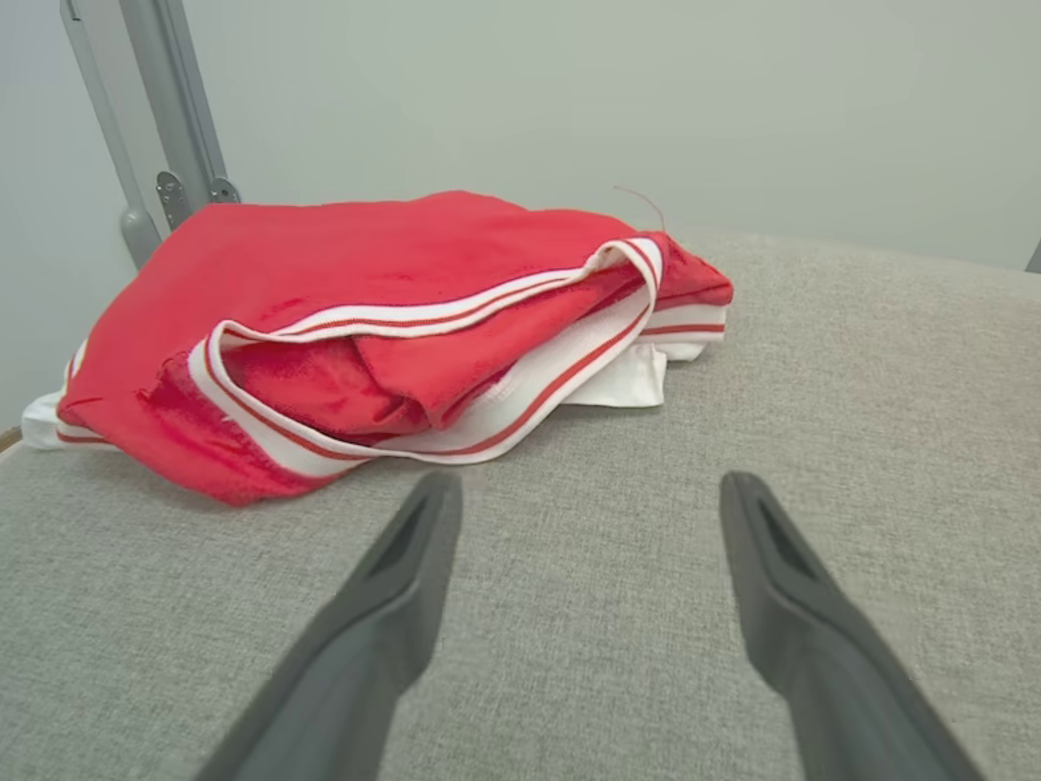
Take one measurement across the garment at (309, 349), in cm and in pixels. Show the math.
Physical size: about 25.6 cm
Opposite edges: (71, 362), (722, 329)
Size in pixels = sqrt((722 - 71)^2 + (362 - 329)^2) = 652 px
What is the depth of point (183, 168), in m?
0.794
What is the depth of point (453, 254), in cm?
27.5
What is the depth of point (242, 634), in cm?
19.3
